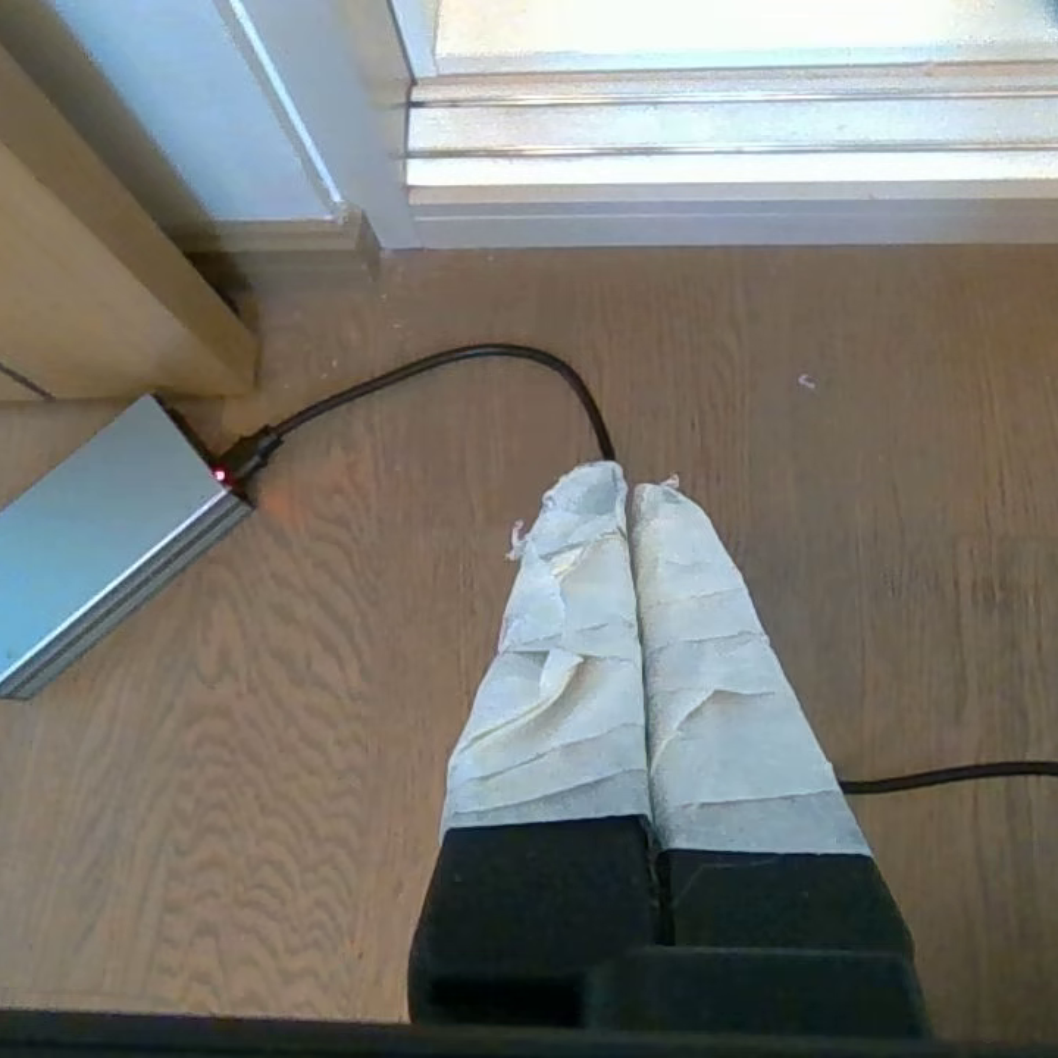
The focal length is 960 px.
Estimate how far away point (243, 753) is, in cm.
68.7
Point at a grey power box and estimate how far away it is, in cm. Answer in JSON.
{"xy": [33, 589], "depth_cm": 66.9}
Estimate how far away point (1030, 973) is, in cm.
61.1
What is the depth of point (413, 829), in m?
0.664
